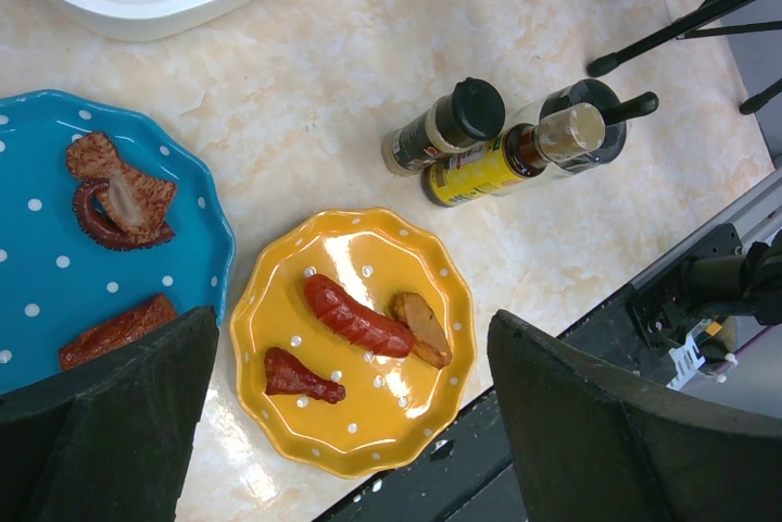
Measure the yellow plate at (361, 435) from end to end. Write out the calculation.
Actual size ≈ 19.2 cm
Endpoints: (342, 211), (364, 474)
Size in pixels = √((364 − 342)² + (474 − 211)²) = 264 px
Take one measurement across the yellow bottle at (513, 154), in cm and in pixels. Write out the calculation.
Actual size ≈ 3.3 cm
Endpoints: (504, 134), (524, 180)
Size in pixels = √((524 − 504)² + (180 − 134)²) = 50 px
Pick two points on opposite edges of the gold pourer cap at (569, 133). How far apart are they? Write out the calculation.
Actual size ≈ 2.7 cm
Endpoints: (561, 110), (577, 154)
Size in pixels = √((577 − 561)² + (154 − 110)²) = 47 px
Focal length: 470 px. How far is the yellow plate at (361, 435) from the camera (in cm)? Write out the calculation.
Depth = focal length × actual size ÷ size in pixels = 470 × 19.2 ÷ 264 = 34.2 cm
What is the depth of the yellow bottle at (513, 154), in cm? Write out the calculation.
Depth = focal length × actual size ÷ size in pixels = 470 × 3.3 ÷ 50 = 31.0 cm
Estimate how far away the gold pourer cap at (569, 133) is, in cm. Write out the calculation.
Depth = focal length × actual size ÷ size in pixels = 470 × 2.7 ÷ 47 = 27.0 cm
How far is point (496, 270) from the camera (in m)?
0.424
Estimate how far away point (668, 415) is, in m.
0.069
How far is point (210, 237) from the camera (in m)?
0.320
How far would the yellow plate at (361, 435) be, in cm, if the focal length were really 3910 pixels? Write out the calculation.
Depth = focal length × actual size ÷ size in pixels = 3910 × 19.2 ÷ 264 = 284.4 cm
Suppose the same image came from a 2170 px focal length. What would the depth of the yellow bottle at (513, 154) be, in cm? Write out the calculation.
Depth = focal length × actual size ÷ size in pixels = 2170 × 3.3 ÷ 50 = 143.2 cm
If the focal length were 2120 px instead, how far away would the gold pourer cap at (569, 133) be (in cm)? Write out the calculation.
Depth = focal length × actual size ÷ size in pixels = 2120 × 2.7 ÷ 47 = 121.8 cm
